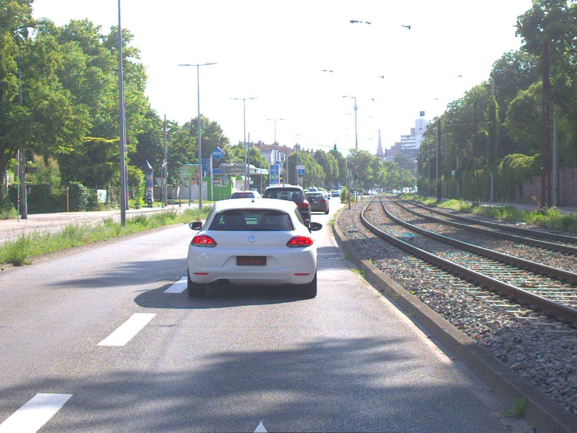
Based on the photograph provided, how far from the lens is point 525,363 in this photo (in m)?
9.42

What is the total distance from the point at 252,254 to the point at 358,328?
3.40 meters

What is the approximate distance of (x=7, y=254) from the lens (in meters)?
22.8

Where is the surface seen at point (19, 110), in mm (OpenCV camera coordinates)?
(-16218, -6308, 74583)

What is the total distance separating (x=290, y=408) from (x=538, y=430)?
169 cm

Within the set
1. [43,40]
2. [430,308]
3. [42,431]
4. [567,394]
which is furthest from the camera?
[43,40]

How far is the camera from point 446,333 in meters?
12.2

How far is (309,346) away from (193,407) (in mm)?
3343

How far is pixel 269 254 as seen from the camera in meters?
16.0

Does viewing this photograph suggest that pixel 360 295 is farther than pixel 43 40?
No

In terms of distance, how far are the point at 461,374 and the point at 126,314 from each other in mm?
5314

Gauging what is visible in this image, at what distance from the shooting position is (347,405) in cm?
837

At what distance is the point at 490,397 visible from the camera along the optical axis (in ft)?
28.3

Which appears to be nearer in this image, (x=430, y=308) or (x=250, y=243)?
(x=430, y=308)

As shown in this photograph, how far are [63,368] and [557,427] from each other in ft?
14.1

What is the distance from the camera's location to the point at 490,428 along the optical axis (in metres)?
7.49

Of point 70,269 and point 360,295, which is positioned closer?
point 360,295

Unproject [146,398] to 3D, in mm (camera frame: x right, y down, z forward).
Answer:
(-984, 1257, 8595)

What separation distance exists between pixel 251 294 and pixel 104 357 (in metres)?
6.09

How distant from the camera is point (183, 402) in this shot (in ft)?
27.8

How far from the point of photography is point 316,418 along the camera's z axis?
7905mm

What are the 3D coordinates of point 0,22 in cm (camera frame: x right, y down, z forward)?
(-1698, -1133, 7284)

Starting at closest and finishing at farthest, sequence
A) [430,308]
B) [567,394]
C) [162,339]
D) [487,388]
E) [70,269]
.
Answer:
1. [567,394]
2. [487,388]
3. [162,339]
4. [430,308]
5. [70,269]
